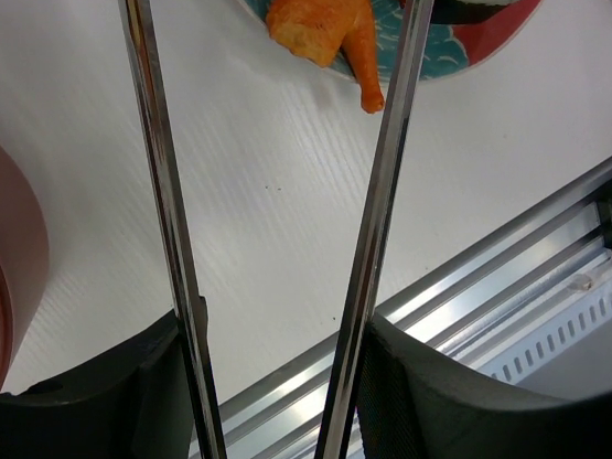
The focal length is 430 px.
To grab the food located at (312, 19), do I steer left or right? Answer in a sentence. With the gripper as reference, the food located at (312, 19) sits to the right.
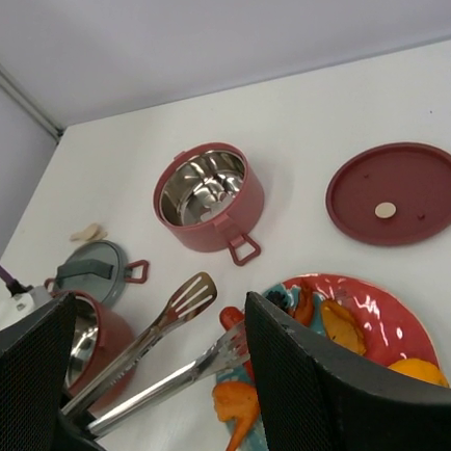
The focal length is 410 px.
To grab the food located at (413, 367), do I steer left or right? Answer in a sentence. With the gripper as reference, the food located at (413, 367) sits to the right.
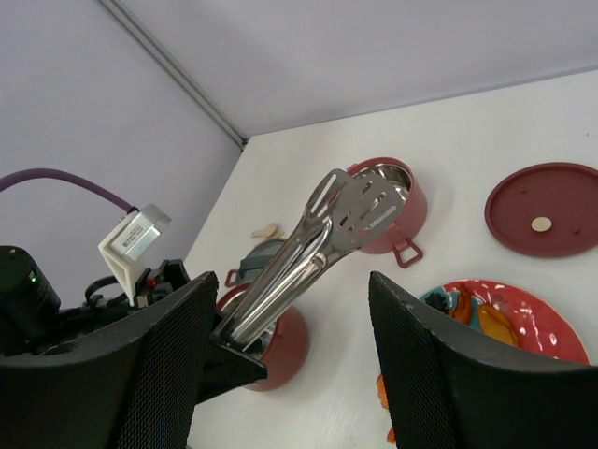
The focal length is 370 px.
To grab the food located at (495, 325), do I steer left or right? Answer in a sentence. With the gripper as reference, the food located at (495, 325) sits to the right.
